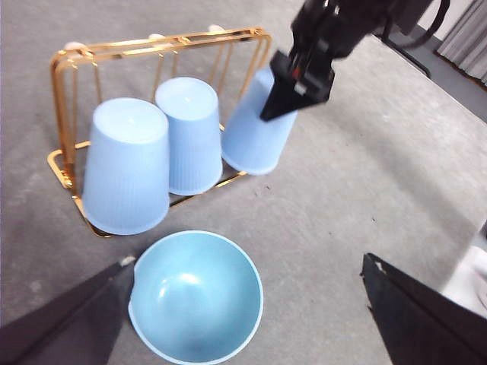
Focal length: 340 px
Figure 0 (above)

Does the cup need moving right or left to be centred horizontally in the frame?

right

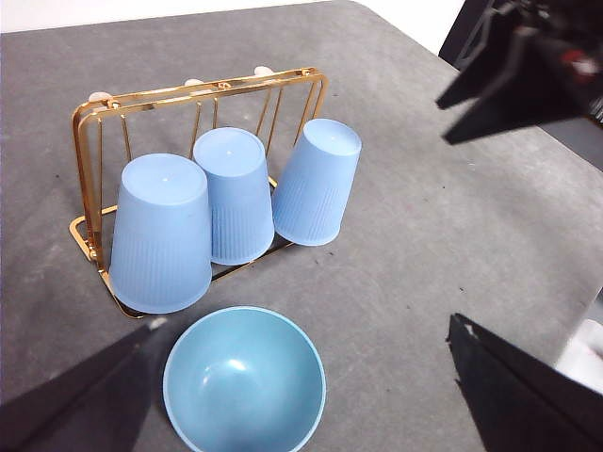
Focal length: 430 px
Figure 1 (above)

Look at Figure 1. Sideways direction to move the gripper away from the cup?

right

